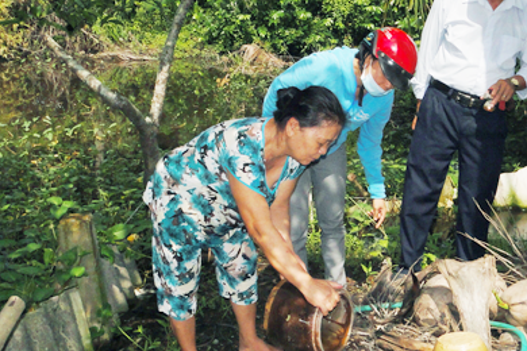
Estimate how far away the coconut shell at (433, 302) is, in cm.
293.6
